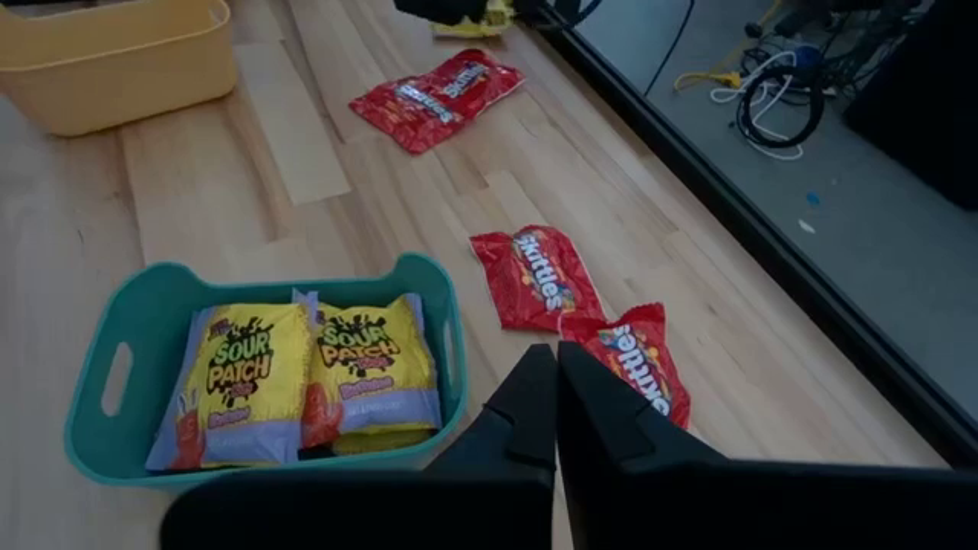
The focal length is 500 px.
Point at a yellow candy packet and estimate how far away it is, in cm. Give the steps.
Position in the image: (372, 390)
Edge pixels: (310, 369), (432, 362)
Size in pixels = √((432 - 310)² + (369 - 362)²) = 122 px
Real size ≈ 5.8 cm
Distance = focal length · real size / size in pixels = 500 · 5.8 / 122 = 23.8 cm
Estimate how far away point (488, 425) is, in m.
0.069
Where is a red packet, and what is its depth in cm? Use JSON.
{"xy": [419, 107], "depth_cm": 40.8}
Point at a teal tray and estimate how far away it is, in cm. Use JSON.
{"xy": [164, 292], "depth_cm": 24.0}
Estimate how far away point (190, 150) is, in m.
0.357
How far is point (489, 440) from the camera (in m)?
0.064
